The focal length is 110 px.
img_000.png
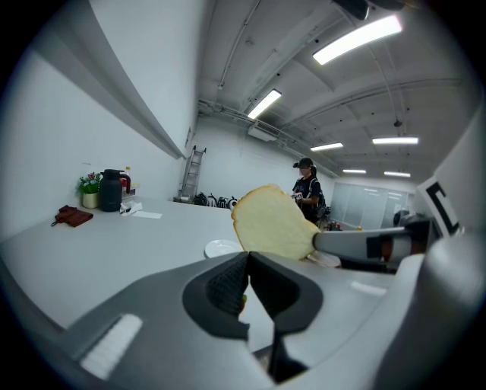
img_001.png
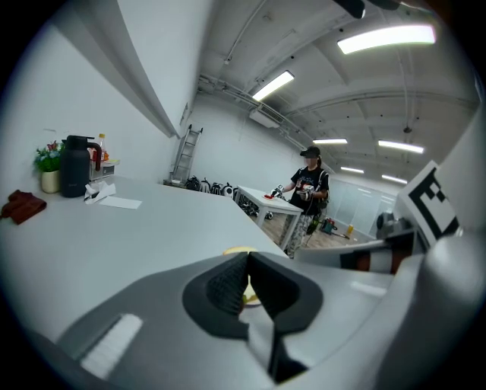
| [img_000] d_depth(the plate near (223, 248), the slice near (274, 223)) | 23.9 centimetres |
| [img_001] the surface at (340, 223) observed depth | 491.7 centimetres |
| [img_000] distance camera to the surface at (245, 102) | 248.2 centimetres |
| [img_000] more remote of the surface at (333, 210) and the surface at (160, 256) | the surface at (333, 210) |
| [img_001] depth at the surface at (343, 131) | 303.1 centimetres |
